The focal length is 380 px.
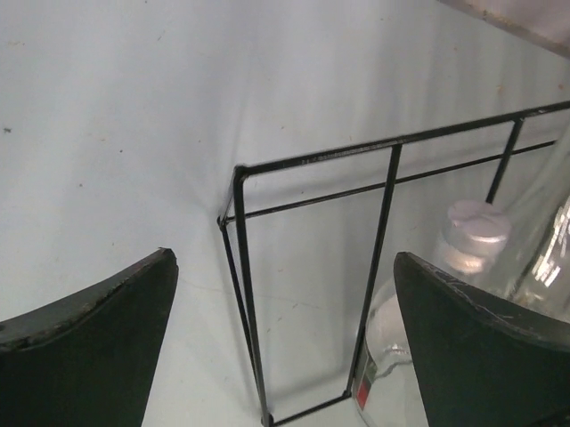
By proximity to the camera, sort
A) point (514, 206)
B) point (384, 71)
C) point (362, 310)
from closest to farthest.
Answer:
point (514, 206)
point (362, 310)
point (384, 71)

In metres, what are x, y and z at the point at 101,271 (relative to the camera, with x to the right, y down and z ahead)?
(-0.166, 0.053, 0.346)

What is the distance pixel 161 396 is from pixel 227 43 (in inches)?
13.87

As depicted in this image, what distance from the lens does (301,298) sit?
0.384 metres

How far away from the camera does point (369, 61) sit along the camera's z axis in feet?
1.433

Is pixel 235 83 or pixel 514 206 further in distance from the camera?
pixel 235 83

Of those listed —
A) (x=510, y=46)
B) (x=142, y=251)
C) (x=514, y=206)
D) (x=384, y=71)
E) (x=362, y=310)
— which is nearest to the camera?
(x=514, y=206)

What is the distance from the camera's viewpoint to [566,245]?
256 millimetres

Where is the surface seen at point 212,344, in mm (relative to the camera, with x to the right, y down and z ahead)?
(-68, 123, 359)

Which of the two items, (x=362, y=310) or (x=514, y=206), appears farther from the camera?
(x=362, y=310)

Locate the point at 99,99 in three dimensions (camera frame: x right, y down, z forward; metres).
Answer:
(-0.177, -0.109, 0.364)

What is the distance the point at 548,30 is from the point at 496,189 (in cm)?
39.7

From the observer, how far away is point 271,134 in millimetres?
399

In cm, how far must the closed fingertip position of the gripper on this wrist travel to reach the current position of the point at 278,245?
23.6

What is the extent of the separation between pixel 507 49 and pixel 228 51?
35.8 centimetres

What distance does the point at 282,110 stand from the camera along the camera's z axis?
405 millimetres

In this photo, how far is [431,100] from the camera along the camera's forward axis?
448 mm

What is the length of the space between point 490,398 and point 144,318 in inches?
3.71

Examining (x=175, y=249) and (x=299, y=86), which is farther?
(x=299, y=86)

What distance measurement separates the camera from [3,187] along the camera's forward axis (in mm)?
337

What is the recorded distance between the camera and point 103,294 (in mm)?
99

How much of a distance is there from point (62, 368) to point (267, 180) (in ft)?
1.063

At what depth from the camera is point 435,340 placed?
108mm

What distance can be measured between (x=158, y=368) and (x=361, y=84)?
1.177 feet

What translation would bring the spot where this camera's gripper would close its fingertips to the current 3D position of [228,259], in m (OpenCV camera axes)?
(-0.054, 0.026, 0.223)

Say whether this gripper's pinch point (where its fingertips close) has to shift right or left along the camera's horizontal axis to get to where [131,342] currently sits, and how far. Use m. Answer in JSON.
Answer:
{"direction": "left", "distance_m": 0.042}

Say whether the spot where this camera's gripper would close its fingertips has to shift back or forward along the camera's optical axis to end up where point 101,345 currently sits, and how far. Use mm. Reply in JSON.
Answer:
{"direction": "back", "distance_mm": 58}
